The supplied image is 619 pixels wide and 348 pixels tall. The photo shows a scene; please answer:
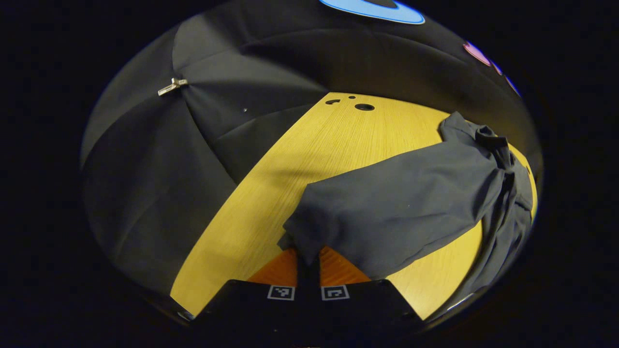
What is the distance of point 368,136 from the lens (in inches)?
10.64

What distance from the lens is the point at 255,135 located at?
51.6cm

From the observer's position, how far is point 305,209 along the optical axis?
167 mm

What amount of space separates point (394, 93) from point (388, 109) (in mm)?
112

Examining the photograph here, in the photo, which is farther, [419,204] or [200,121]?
[200,121]

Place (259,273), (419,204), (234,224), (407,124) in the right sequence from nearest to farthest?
(259,273), (419,204), (234,224), (407,124)

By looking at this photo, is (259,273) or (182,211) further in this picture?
(182,211)

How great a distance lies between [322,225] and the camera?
0.493 ft

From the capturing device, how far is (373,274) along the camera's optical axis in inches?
4.01

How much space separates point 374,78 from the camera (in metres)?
0.347

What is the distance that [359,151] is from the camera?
0.792 ft

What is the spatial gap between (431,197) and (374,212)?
0.084 meters

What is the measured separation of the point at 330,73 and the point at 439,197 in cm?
47.9

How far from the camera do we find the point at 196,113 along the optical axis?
0.360 meters

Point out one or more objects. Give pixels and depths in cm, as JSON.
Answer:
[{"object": "grey long-sleeved cloth garment", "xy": [402, 203], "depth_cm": 15.3}]

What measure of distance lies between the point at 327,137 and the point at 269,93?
1.062ft

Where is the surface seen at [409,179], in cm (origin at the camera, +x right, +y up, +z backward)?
(13.5, -0.2, -17.7)

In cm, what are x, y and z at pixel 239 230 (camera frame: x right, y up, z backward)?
(-8.2, -7.2, -16.1)
